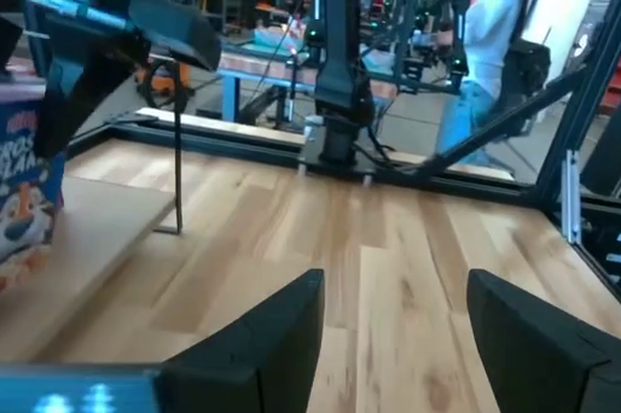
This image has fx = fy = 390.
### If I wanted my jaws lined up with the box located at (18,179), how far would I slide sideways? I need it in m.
About 0.208 meters to the left, I think.

